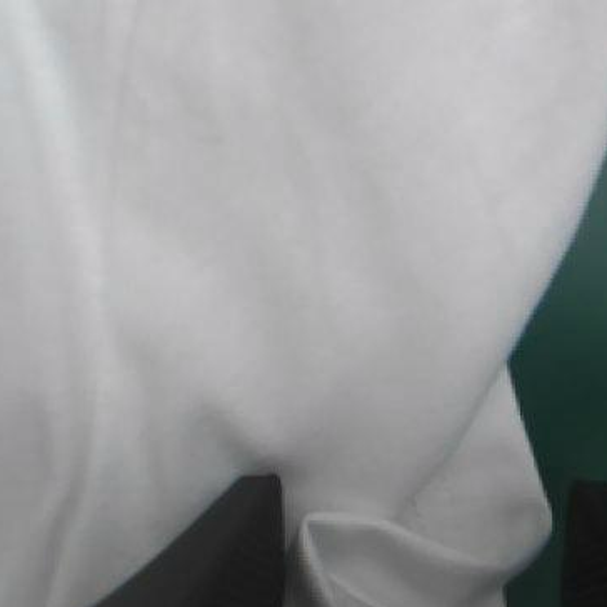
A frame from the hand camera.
Question: Sighting down the gripper, is the white cloth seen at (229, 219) within 2.4 cm of that line? Return JSON.
Answer: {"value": false}

Question: Along the gripper's pointing direction, how far is the fingertip plane from the white cloth, in centimeters? Return JSON.
Answer: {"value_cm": 2.2}

